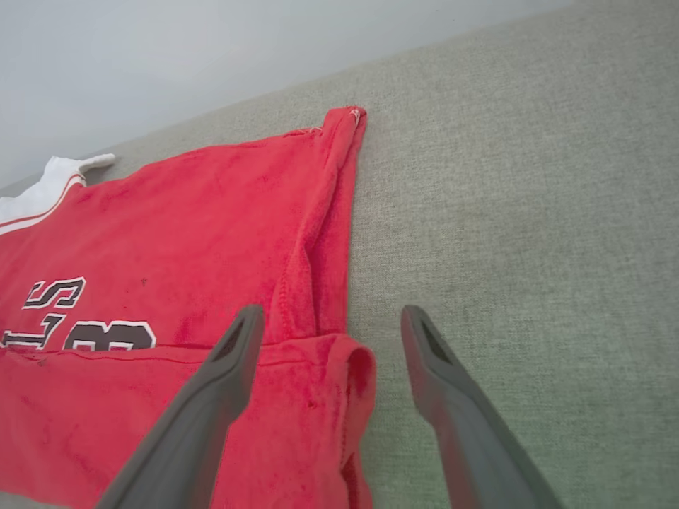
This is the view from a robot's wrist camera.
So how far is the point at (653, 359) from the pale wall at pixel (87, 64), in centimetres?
That's roughly 60.3 cm.
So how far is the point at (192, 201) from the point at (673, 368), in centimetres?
That's roughly 26.8 cm.
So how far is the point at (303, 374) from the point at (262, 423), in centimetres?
That's roughly 2.8 cm.
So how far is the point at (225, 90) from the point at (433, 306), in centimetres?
That's roughly 43.3 cm.
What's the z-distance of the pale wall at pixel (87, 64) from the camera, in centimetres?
It's about 42.4 cm away.
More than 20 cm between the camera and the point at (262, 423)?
No
